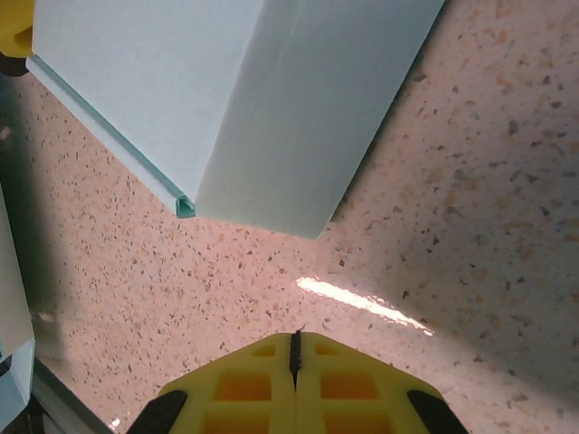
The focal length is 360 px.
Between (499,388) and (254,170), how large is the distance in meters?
0.086

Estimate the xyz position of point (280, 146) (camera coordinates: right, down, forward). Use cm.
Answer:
(-0.3, -1.7, 8.4)

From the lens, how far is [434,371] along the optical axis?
10.3 cm

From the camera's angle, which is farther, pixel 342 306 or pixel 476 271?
pixel 342 306

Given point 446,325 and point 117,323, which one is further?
point 117,323

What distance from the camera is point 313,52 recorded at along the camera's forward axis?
0.241 ft

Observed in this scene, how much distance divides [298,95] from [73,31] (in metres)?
0.085

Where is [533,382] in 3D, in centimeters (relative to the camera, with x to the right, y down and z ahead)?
(6.1, 4.1, 8.8)

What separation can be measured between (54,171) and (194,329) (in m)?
0.152

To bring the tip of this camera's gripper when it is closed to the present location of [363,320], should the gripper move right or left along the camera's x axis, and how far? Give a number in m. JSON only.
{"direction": "right", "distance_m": 0.022}

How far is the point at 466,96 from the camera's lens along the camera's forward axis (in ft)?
0.286

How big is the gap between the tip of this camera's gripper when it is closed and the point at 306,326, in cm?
3.6

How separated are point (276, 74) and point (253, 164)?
0.021m

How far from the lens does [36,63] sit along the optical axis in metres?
0.129

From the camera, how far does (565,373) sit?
0.276 ft

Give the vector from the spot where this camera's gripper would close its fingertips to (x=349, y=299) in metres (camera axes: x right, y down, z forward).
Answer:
(0.018, -0.009, 0.023)

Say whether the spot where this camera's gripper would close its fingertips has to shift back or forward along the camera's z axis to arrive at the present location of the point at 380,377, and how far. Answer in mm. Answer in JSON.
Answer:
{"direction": "back", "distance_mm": 26}

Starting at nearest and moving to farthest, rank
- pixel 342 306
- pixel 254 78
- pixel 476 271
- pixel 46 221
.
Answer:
pixel 254 78 → pixel 476 271 → pixel 342 306 → pixel 46 221

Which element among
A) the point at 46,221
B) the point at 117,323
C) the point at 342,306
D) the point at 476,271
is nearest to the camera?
the point at 476,271

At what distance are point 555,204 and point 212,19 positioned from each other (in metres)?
0.087

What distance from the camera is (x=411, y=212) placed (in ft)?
0.328

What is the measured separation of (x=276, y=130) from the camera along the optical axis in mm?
81

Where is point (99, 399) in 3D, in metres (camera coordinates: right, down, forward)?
(-0.134, 0.125, 0.246)

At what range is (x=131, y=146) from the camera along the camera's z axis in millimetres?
104

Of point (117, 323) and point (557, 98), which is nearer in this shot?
point (557, 98)

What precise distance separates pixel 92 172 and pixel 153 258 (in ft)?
0.223

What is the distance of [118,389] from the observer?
0.226 m
